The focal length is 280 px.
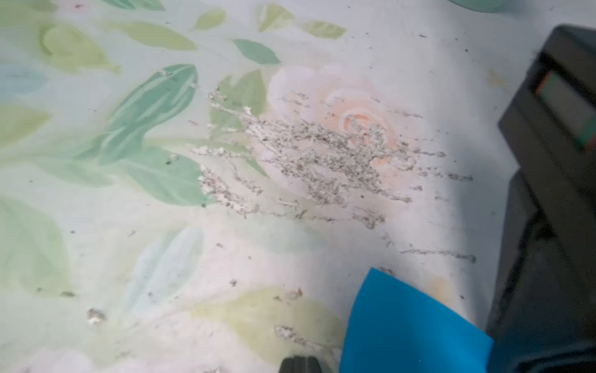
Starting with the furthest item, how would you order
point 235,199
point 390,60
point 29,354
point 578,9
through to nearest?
point 578,9 → point 390,60 → point 235,199 → point 29,354

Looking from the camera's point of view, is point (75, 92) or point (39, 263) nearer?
point (39, 263)

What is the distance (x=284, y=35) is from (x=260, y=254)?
129mm

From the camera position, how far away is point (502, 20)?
0.268 meters

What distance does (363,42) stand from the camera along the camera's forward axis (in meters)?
0.196

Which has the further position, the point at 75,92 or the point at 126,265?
the point at 75,92

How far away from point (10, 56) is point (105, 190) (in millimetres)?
76

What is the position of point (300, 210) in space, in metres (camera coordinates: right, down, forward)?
(0.001, 0.010, 0.126)

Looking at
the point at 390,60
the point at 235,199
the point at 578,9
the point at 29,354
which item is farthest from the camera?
the point at 578,9

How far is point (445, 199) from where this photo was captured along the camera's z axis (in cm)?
15.0

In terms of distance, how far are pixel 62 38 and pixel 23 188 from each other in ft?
0.246

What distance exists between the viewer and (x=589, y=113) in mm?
66

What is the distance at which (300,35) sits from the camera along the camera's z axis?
0.183 metres

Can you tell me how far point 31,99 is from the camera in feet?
0.388

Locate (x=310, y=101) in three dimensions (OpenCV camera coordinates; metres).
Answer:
(0.007, -0.043, 0.158)

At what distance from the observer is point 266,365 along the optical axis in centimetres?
9.4

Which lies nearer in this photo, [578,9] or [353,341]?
[353,341]

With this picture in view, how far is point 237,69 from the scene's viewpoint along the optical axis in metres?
0.156

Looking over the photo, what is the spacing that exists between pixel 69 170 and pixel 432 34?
244mm

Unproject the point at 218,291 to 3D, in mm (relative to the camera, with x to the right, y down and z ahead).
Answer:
(-29, 36, 102)

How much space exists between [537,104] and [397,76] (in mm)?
114

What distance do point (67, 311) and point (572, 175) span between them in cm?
14.3

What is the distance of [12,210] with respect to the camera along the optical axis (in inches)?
3.84
